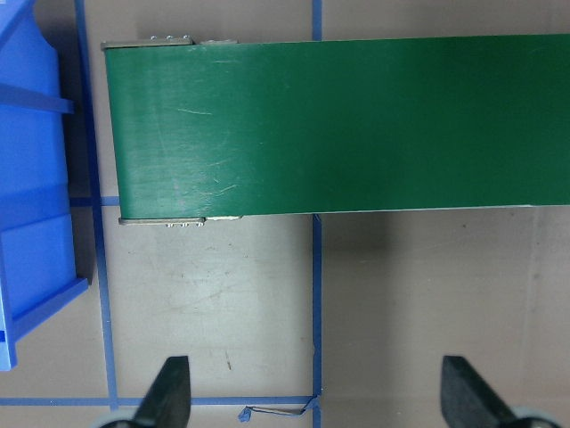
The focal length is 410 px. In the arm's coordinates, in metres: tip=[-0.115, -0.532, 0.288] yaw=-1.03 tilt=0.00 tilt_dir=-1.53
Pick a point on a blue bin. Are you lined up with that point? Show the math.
Blue bin: pixel (38, 281)
Spot straight below the gripper: (299, 236)
Error right in the picture ≈ -0.246 m
Error up in the picture ≈ -0.025 m
Picture right, in the arm's axes = (cos(yaw), sin(yaw)) = (cos(-1.03), sin(-1.03)) = (0.515, -0.857)
Picture up, in the arm's axes = (-sin(yaw), cos(yaw)) = (0.857, 0.515)
Move = error right × picture right + error up × picture up = -0.246 × (0.515, -0.857) + (-0.025) × (0.857, 0.515) = (-0.148, 0.198) m
New position = tip + move = (-0.115, -0.532) + (-0.148, 0.198) = (-0.263, -0.334) m
Distance to move = √((-0.148)² + 0.198²) = 0.247 m
Lined up (within 0.02 m)? 0.247 ≥ 0.02, so no
